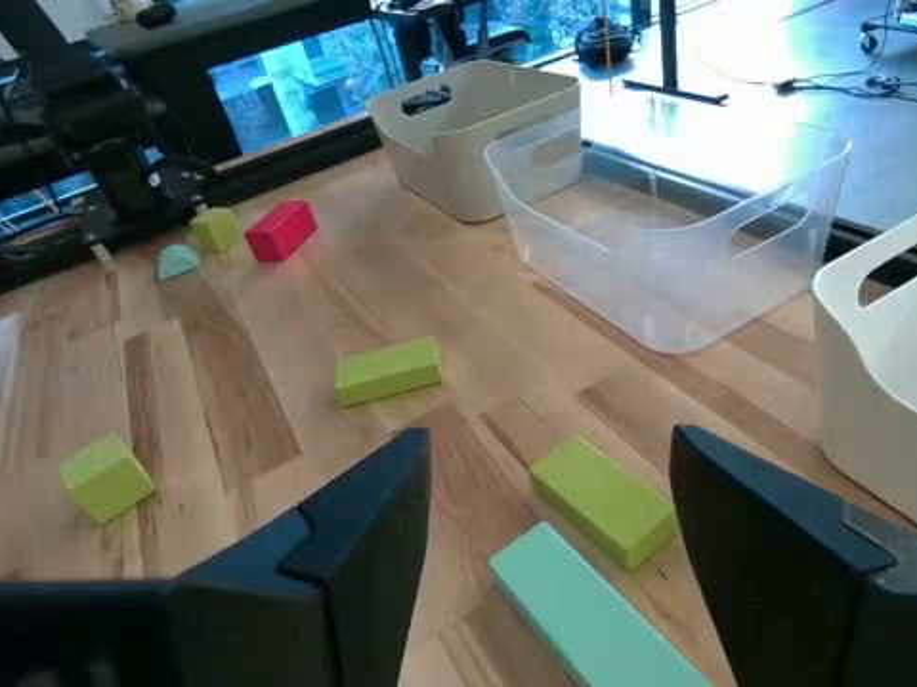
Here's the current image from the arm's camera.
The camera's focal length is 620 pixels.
Would it be wrong to say the teal block at (x=616, y=655) is in the right half of the picture? no
Which half of the frame is the better place to drop a tool that must not touch the teal block at (x=616, y=655), left or right? left
Would a camera move just long enough to touch the small yellow-green block at (x=392, y=371) be too short to touch the teal block at (x=616, y=655)? no
If you moved straight from the lens to each object at the same pace, which trip, to the small yellow-green block at (x=392, y=371) or the teal block at (x=616, y=655), would be slower? the small yellow-green block
